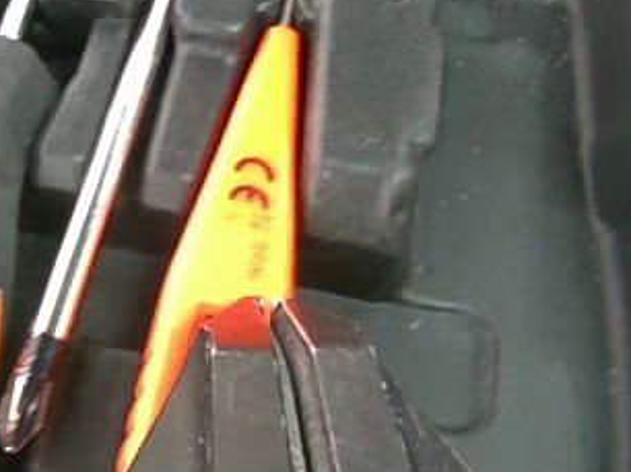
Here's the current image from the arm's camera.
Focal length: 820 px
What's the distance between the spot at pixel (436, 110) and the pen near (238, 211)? 34 millimeters.
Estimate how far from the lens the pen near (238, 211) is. 111 millimeters.
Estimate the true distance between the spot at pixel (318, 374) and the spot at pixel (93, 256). 35 millimeters.
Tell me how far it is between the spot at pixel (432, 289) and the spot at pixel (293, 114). 34 millimeters.
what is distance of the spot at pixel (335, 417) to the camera 81 millimeters.
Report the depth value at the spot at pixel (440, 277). 131 millimeters.
